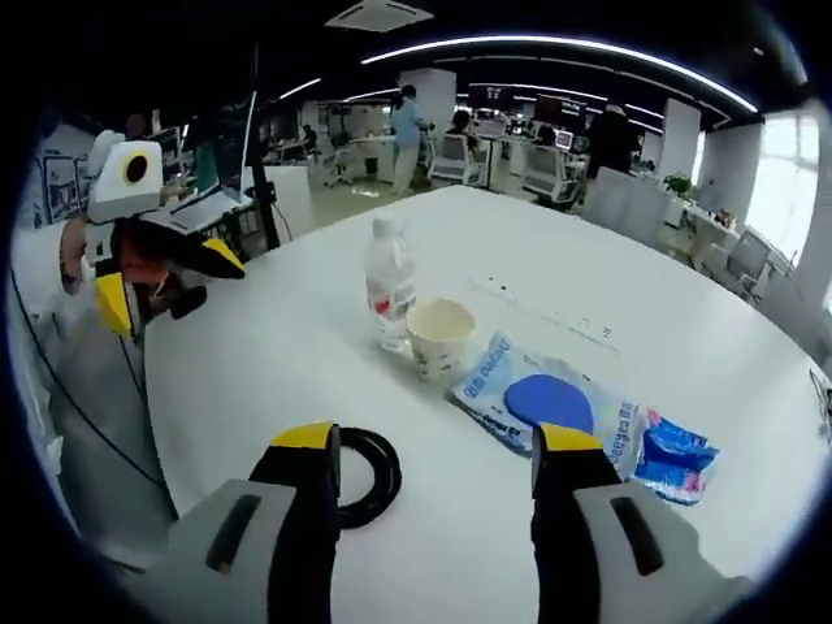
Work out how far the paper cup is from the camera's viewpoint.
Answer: 294 millimetres
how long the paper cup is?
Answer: 88 millimetres
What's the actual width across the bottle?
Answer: 51 millimetres
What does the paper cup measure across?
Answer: 60 millimetres
